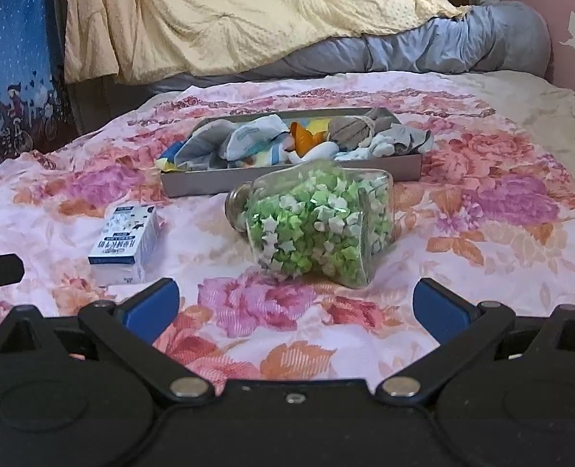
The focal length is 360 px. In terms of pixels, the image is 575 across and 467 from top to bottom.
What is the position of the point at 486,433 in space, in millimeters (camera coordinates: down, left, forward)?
(32, -31, 44)

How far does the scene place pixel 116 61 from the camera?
119.0 centimetres

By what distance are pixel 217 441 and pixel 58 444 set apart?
0.027 m

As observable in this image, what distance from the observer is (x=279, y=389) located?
0.203 ft

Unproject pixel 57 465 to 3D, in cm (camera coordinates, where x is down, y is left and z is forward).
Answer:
(3.5, 3.6, 3.8)

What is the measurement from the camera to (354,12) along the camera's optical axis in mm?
1177

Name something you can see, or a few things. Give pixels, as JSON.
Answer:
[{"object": "grey rolled quilt", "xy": [445, 43]}, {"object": "shallow grey box", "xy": [203, 185]}, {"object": "glass jar", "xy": [317, 223]}]

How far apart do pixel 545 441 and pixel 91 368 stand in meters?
0.084

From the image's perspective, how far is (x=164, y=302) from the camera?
0.122 metres

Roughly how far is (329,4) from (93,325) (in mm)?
1481

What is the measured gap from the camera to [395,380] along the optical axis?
0.062 m

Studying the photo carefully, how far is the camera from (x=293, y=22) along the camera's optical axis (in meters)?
1.220

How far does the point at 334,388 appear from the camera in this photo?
0.201 ft

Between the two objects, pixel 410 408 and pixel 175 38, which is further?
pixel 175 38

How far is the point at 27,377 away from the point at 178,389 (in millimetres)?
33

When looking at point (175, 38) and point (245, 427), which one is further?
point (175, 38)

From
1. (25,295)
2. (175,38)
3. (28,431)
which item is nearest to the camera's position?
(28,431)

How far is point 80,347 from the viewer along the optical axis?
84 mm
